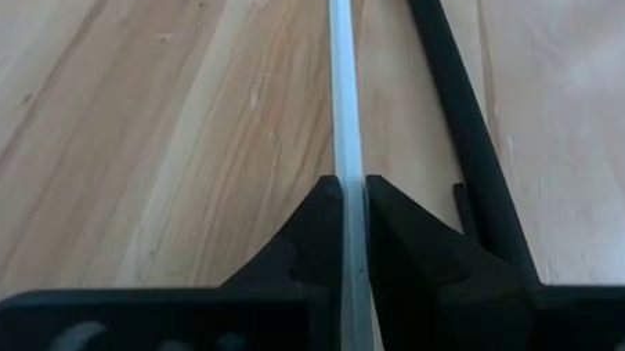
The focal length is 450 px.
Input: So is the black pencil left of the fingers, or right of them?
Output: Right
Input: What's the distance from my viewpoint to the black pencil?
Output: 9.6 centimeters
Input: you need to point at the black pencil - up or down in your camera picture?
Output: Up
